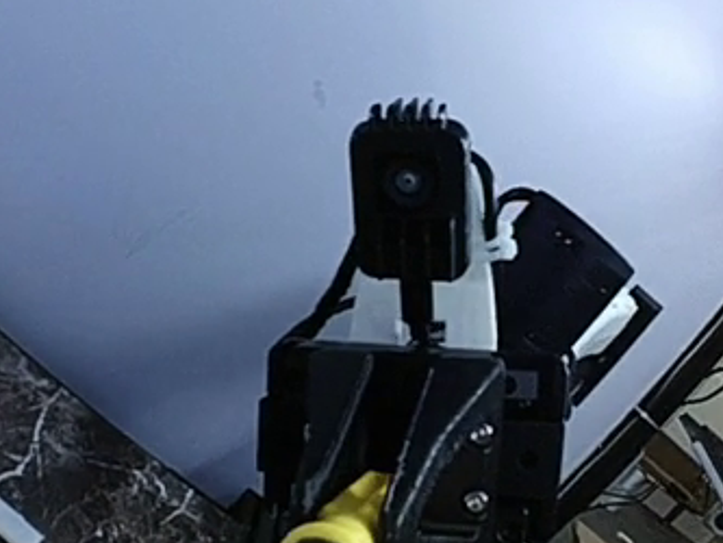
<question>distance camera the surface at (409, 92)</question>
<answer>0.73 meters</answer>
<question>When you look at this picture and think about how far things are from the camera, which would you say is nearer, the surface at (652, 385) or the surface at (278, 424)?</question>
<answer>the surface at (278, 424)</answer>
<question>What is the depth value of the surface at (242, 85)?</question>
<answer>0.73 meters</answer>
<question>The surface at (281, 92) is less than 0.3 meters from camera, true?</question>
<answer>no</answer>
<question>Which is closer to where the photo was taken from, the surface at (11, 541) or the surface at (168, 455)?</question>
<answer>the surface at (11, 541)</answer>
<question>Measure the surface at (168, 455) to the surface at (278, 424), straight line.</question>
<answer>0.61 meters</answer>
